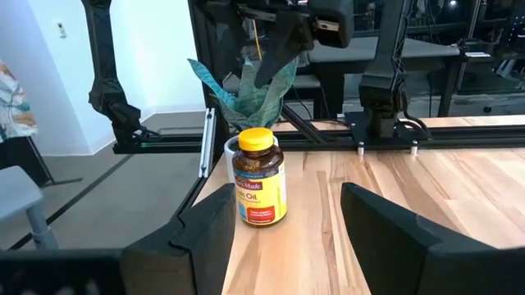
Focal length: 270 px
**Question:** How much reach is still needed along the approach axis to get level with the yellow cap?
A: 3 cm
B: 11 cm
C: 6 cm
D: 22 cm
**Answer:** D

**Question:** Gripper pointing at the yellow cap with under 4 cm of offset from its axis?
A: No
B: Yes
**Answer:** A

